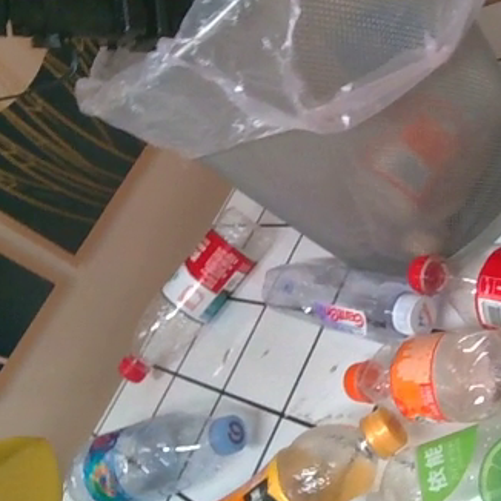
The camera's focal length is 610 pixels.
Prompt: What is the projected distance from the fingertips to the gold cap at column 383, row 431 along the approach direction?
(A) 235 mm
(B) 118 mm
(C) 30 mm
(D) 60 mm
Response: (A)

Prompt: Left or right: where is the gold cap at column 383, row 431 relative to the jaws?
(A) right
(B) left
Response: (A)

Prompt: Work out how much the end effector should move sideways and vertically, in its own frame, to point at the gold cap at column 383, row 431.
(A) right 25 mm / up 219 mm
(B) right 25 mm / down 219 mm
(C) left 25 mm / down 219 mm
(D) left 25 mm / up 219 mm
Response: (B)

